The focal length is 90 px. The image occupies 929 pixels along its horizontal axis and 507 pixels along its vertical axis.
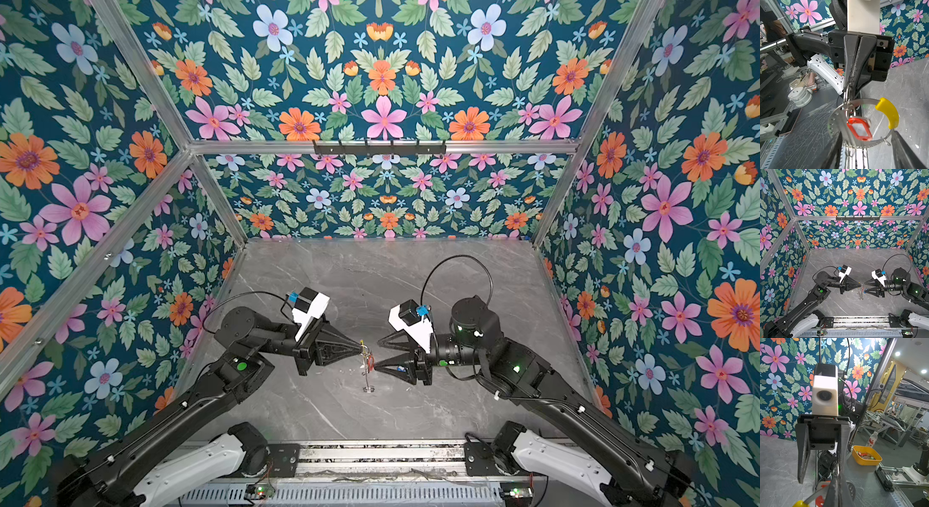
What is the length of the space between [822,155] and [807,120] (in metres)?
0.626

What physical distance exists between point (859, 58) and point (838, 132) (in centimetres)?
7.4

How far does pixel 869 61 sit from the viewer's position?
0.448ft

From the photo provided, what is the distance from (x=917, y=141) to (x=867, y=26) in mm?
408

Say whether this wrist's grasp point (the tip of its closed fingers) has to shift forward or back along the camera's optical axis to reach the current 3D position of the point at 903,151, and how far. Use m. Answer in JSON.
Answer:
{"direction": "back", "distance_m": 0.031}

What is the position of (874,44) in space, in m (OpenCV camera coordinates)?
(0.039, -0.049, 0.117)

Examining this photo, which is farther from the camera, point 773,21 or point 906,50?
point 773,21

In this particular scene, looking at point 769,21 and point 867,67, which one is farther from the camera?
point 769,21

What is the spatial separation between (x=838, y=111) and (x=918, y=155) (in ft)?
1.241

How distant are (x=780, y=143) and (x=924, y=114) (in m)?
0.737

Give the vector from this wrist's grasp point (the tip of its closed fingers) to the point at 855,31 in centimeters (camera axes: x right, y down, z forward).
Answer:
(-0.3, -12.8, 5.7)

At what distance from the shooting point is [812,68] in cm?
44.3

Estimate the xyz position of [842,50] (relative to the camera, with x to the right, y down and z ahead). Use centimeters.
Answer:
(-0.2, -5.3, 15.8)

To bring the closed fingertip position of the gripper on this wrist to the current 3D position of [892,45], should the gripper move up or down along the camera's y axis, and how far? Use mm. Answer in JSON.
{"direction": "up", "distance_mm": 105}

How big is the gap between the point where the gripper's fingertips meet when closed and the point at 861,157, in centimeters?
35.4

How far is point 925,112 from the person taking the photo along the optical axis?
1.163ft

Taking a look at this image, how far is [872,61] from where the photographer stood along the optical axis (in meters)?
0.137

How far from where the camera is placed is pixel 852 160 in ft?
1.236

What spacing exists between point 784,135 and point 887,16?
0.895 meters

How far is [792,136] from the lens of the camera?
1.989ft

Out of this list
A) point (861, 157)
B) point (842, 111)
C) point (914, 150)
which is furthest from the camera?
point (861, 157)

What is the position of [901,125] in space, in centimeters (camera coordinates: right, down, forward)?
(24.5, 16.8, 37.1)

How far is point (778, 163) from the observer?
0.530 metres

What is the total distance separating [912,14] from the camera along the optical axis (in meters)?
0.503

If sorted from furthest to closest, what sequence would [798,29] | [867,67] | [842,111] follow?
[798,29]
[867,67]
[842,111]

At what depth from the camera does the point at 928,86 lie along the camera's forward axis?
0.427 meters

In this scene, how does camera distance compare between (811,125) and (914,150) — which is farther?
(811,125)
